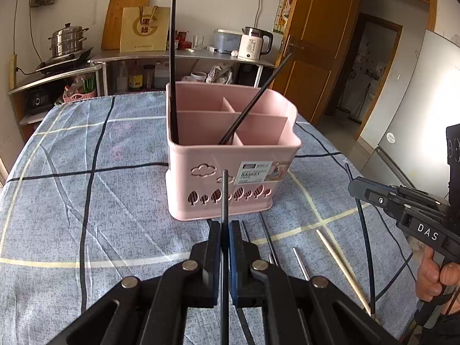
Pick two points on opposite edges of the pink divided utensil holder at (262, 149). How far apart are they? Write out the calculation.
Real span ≈ 16.8 cm
Edges: (233, 214), (234, 85)
Span in the image = √((234 - 233)² + (214 - 85)²) = 129 px
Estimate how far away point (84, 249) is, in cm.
17.3
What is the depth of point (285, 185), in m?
0.311
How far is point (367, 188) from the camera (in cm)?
14.9
